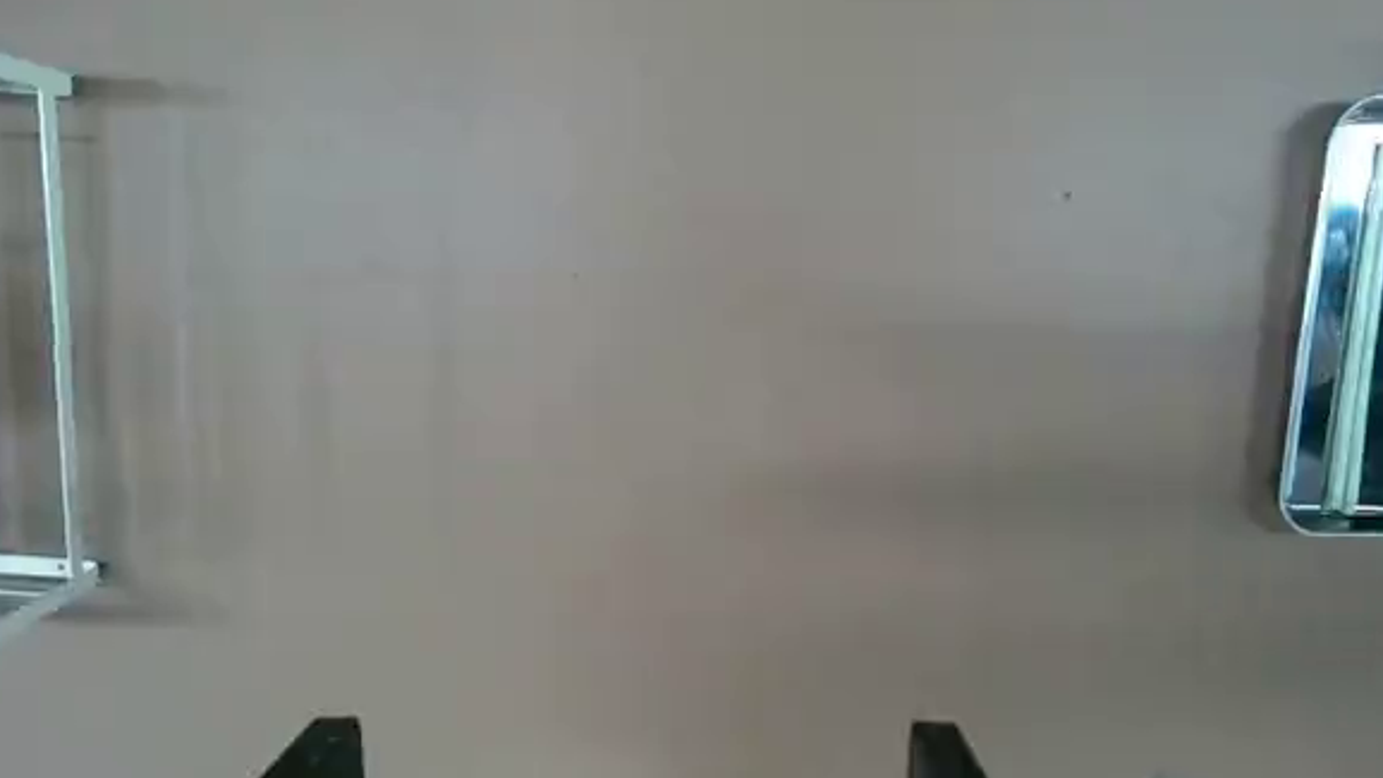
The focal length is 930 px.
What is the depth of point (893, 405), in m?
0.578
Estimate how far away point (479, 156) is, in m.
0.551
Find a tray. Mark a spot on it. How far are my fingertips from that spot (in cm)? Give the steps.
Where the fingertips would meet: pixel (641, 736), depth ~ 15.6 cm
Tray: pixel (1369, 372), depth ~ 56.9 cm
Forward = object depth - fingertip depth = 56.9 - 15.6 = 41.3 cm
Right of the fingertips ~ 42.8 cm
Down from the fingertips ~ -8.9 cm
Total distance = sqrt(forward**2 + right**2 + down**2) = sqrt(41.3**2 + 42.8**2 + (-8.9)**2) = 60.1 cm
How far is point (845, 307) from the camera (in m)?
0.568
